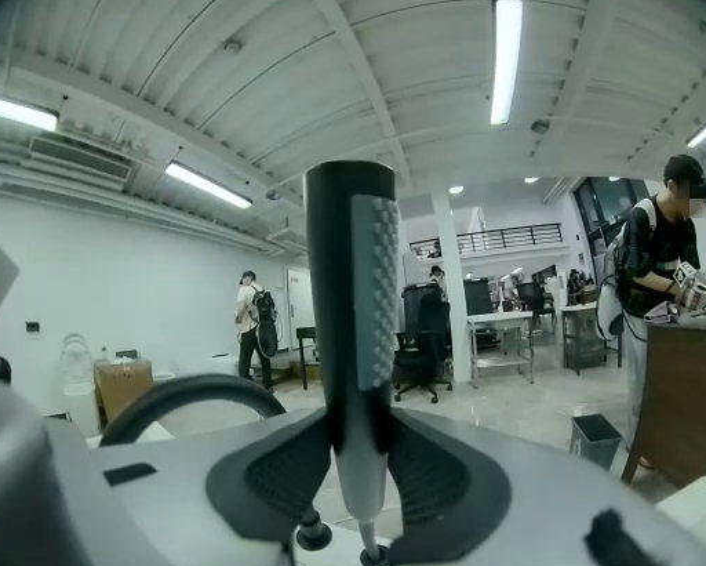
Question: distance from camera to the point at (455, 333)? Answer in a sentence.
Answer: The distance from the camera to the point at (455, 333) comes out to 237 cm.

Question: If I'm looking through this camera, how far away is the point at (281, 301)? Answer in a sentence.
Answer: The z-distance from the camera to the point at (281, 301) is 491 cm.

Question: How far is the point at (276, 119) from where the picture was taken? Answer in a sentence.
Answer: Seen from the camera, the point at (276, 119) lies at a depth of 184 cm.

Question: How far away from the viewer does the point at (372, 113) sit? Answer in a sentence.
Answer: The camera sees the point at (372, 113) at a depth of 191 cm.

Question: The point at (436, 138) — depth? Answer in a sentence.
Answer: The range from the camera to the point at (436, 138) is 222 cm.

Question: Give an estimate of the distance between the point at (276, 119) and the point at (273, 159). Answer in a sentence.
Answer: The point at (273, 159) lies at a distance from the point at (276, 119) of about 62 cm.

